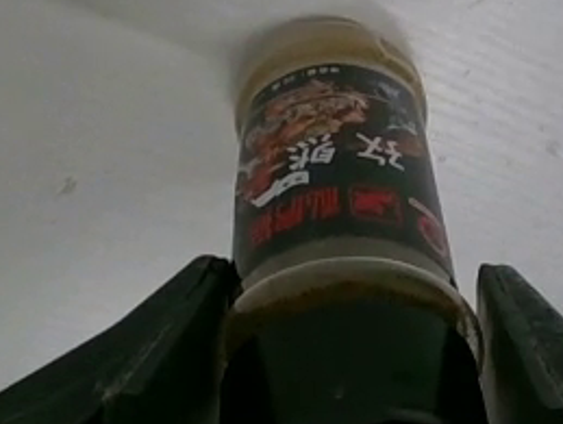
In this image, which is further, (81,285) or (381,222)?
(81,285)

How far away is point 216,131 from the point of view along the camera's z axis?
19.0 cm

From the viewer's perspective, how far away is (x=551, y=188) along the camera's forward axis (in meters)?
0.21

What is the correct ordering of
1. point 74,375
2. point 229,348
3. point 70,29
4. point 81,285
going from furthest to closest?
point 81,285 > point 70,29 > point 229,348 > point 74,375

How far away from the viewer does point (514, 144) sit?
197mm

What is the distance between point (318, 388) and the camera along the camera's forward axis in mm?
105

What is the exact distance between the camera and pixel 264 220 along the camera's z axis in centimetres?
13.8

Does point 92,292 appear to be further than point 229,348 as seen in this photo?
Yes

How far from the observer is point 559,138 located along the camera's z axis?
197 mm

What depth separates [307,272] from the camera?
0.12m

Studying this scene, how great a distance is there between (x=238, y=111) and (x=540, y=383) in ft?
0.35

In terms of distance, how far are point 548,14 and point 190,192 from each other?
90mm

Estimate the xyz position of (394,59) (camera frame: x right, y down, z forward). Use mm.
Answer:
(24, -32, 176)

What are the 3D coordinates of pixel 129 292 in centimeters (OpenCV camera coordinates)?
(-3.7, 2.0, 21.9)

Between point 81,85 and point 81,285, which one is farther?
point 81,285

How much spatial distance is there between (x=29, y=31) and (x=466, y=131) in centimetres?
9.6

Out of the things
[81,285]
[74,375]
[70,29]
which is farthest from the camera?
[81,285]

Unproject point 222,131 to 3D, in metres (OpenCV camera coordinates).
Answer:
(-0.012, -0.018, 0.190)

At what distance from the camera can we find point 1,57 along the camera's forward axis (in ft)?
0.58

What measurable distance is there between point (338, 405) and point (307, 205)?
0.04 meters

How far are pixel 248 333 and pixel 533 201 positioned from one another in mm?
113

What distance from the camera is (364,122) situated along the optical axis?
15.2cm

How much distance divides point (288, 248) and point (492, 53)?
8.0cm
